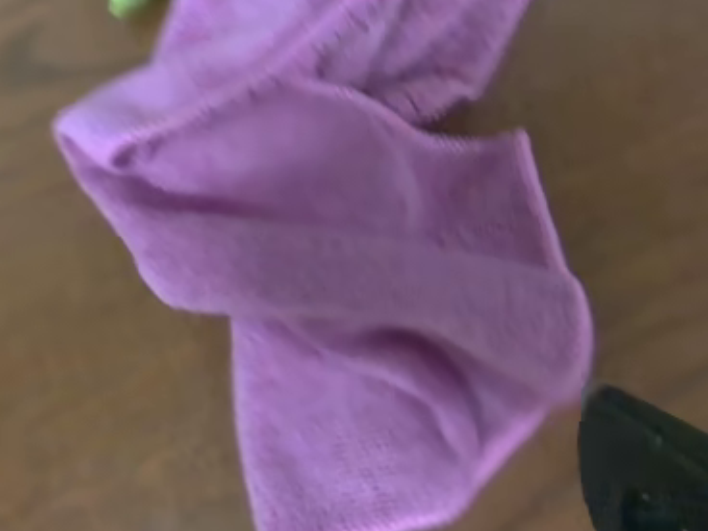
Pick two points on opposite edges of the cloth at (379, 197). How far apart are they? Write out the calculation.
Actual span ≈ 13.3 cm
Edge pixels: (116, 231), (536, 178)
Apparent span = √((536 - 116)² + (231 - 178)²) = 423 px
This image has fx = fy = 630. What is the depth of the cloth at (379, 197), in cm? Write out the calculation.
Distance = focal length × actual span / apparent span = 630 × 13.3 / 423 = 19.8 cm
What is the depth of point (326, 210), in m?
0.20
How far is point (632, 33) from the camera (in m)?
0.21
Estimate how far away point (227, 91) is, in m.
0.19
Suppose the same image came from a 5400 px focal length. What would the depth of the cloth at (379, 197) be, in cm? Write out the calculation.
Distance = focal length × actual span / apparent span = 5400 × 13.3 / 423 = 169.8 cm
